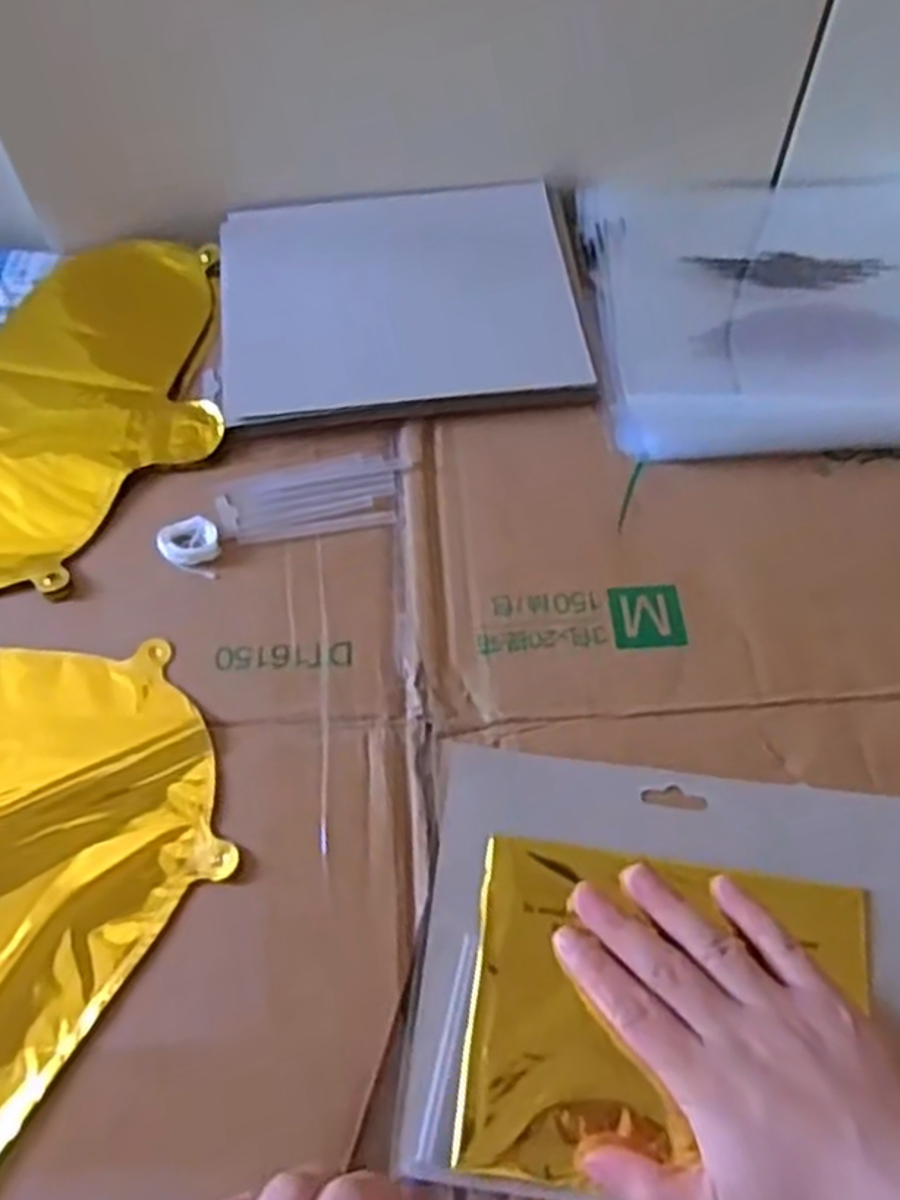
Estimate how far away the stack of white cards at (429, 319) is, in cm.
56.1
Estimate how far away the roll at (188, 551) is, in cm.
48.4
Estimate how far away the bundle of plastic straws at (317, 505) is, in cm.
50.2
